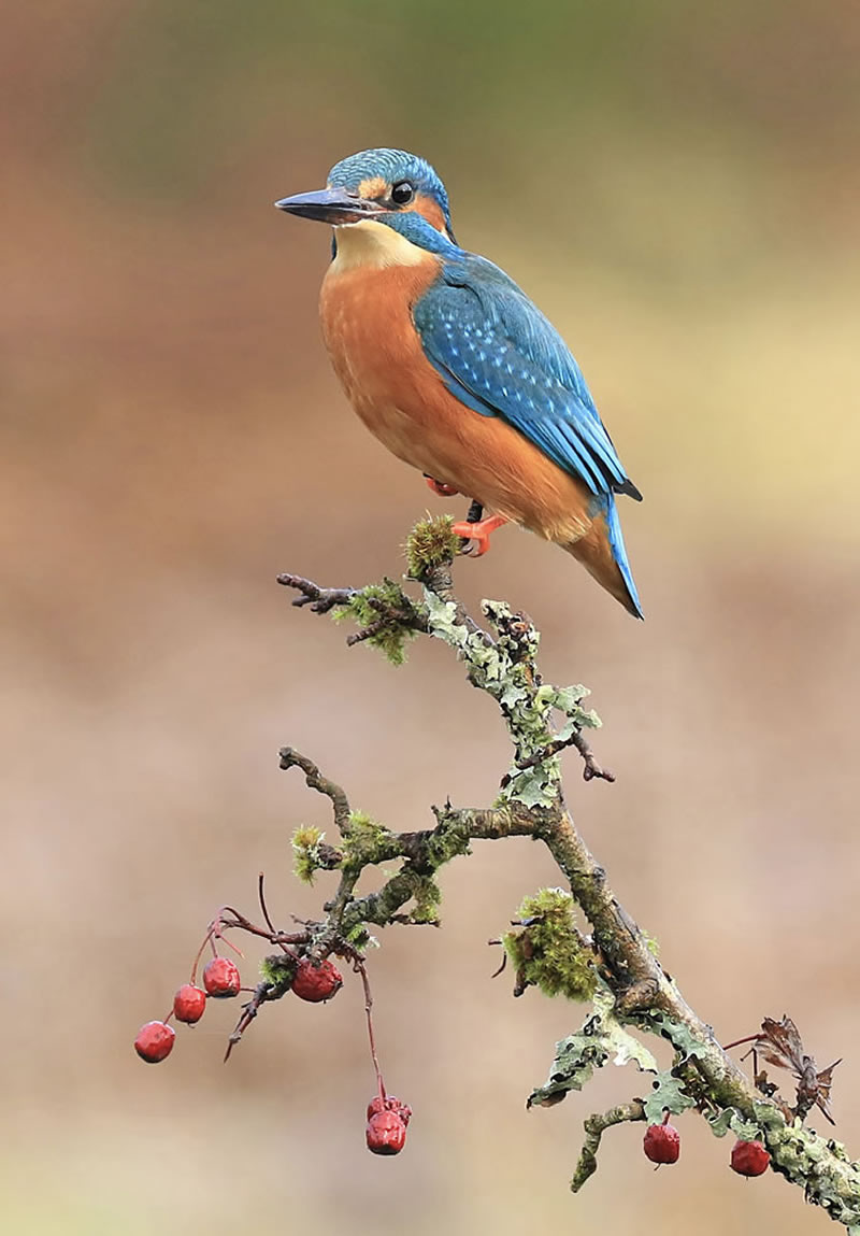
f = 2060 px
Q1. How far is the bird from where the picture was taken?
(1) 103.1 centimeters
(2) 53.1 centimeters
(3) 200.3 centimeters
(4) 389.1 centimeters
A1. 2

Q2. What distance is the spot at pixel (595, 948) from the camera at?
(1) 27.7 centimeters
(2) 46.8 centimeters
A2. 2

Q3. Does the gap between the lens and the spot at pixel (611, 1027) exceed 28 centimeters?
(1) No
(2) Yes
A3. 2

